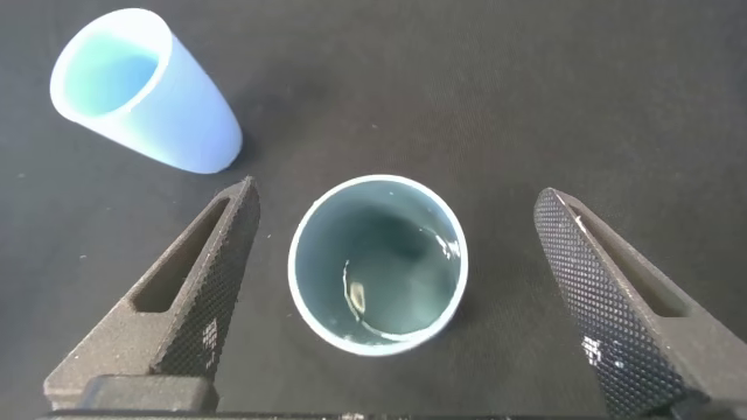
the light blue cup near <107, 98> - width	7.1 cm
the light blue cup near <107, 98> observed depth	24.3 cm
